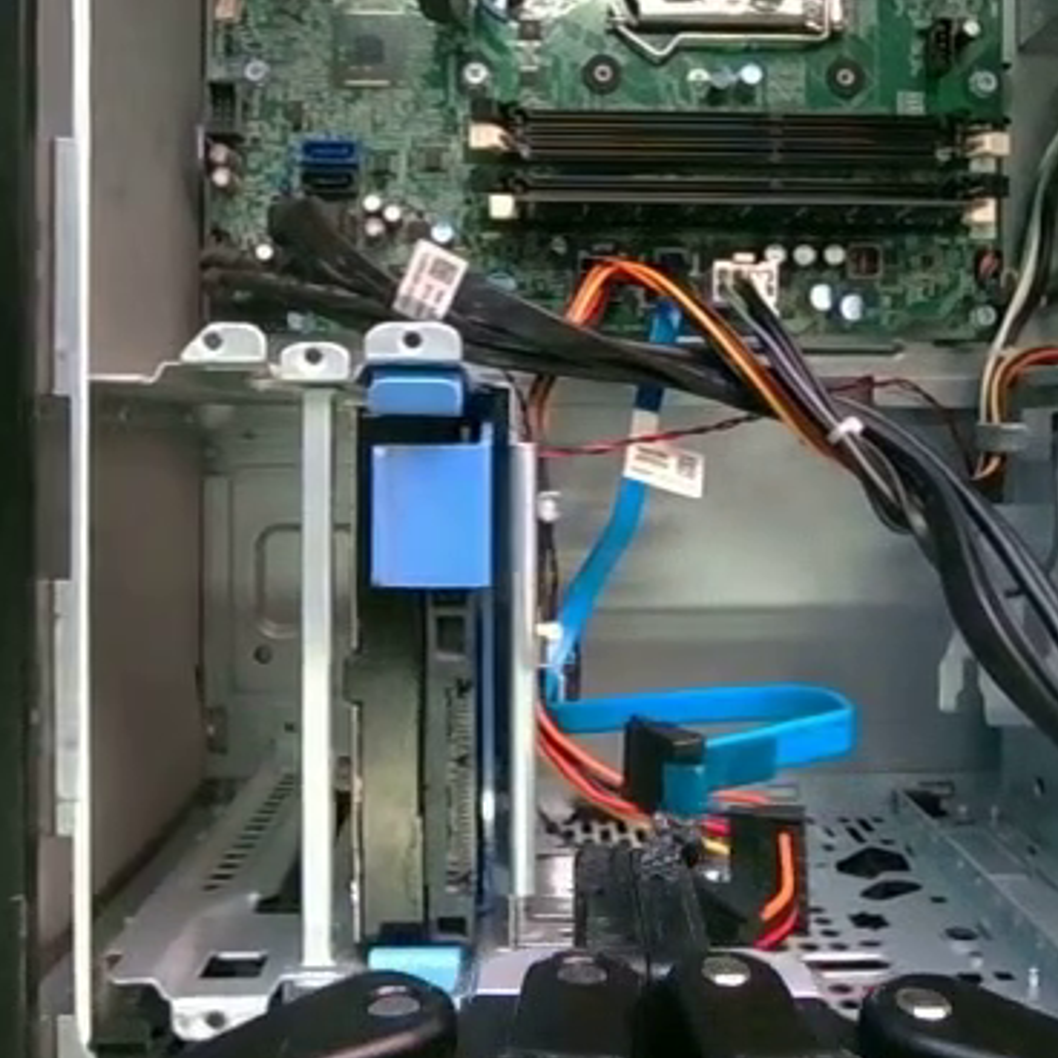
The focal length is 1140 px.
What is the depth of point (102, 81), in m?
0.266
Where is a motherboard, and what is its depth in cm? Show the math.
Position in the image: (559, 4)
Endpoints: (211, 44), (1001, 44)
Span in pixels = 1001 − 211 = 790 px
Real span ≈ 24.2 cm
Depth = focal length × real span ÷ span in pixels = 1140 × 24.2 ÷ 790 = 34.9 cm
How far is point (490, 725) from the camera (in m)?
0.220
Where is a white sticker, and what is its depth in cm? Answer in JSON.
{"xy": [662, 464], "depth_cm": 30.8}
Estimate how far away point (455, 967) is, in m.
0.203
